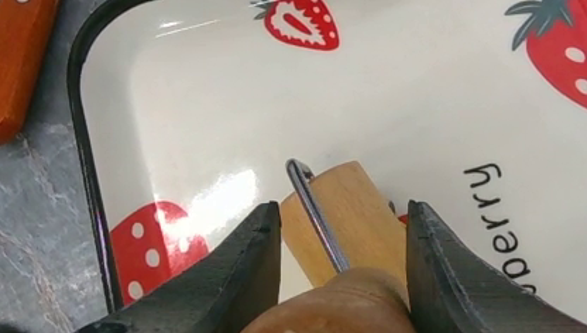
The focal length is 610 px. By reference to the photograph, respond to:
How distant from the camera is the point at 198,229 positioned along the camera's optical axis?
26.6 centimetres

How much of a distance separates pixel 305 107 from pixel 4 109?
0.418ft

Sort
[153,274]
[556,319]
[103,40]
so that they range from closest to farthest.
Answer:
[556,319], [153,274], [103,40]

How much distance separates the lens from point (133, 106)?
0.926 feet

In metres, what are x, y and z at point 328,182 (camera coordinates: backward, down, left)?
(-0.237, 0.006, -0.014)

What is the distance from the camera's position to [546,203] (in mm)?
260

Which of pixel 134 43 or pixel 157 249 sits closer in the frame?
pixel 157 249

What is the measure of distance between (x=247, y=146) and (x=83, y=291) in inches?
3.59

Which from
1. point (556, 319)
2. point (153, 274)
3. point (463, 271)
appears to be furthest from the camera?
point (153, 274)

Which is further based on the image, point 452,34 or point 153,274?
point 452,34

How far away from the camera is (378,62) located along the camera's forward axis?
0.927ft

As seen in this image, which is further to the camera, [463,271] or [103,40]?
[103,40]

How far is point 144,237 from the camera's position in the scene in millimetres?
262

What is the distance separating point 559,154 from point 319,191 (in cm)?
11.5

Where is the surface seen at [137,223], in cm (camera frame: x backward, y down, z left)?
(-26.4, 2.4, 6.5)

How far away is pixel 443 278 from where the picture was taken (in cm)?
9.4

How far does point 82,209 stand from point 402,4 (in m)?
0.17

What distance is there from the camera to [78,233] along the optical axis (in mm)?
271

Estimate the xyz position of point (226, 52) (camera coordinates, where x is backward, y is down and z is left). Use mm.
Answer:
(-288, -53, 31)

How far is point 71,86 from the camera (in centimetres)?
27.3

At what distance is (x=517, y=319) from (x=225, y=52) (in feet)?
0.76

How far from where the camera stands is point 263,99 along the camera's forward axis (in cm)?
28.0

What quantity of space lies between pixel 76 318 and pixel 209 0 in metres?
0.15
